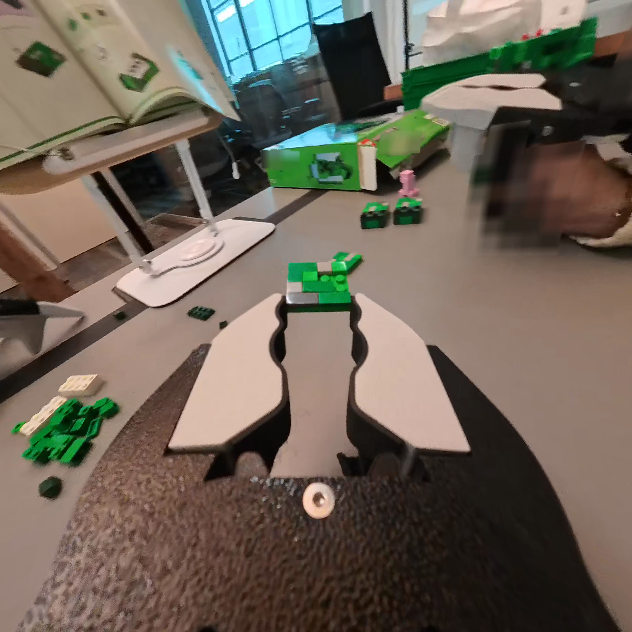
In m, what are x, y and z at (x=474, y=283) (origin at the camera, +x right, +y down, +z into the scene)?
(0.142, -0.029, 0.238)

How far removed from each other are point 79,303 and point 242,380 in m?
0.458

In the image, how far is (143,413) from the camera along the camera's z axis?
0.227 ft

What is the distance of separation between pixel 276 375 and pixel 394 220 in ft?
1.061

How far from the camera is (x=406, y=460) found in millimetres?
64

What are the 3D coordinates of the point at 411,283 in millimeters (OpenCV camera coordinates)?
(93, -31, 257)

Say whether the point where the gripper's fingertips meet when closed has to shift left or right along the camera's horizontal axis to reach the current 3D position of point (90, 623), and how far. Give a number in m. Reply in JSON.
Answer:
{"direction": "left", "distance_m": 0.032}

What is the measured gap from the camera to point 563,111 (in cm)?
18.1

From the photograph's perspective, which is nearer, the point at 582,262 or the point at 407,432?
the point at 407,432

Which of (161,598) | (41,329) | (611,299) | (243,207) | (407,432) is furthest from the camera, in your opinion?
(243,207)

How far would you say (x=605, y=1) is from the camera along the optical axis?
238.2cm

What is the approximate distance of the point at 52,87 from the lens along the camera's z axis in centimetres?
23.8

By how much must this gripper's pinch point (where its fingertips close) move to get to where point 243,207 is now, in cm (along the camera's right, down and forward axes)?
(-15.4, -22.1, 42.0)

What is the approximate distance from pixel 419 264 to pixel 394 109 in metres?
1.118

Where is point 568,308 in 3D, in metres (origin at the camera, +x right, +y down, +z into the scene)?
(0.186, -0.006, 0.195)

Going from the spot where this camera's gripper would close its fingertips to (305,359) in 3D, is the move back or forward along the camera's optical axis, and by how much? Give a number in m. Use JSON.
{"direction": "forward", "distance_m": 0.073}

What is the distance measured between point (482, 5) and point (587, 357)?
0.630m

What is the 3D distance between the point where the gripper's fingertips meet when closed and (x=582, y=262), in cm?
24.3

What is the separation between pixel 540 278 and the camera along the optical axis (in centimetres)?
22.4

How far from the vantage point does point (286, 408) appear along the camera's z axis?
73 mm

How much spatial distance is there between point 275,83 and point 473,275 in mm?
4321

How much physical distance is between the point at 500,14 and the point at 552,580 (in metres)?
0.706

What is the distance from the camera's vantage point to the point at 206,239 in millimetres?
437

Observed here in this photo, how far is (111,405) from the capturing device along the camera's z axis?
0.216 metres

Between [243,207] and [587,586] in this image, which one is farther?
[243,207]

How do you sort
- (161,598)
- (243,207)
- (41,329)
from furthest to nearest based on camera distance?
(243,207), (41,329), (161,598)

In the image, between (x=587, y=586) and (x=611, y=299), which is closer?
(x=587, y=586)
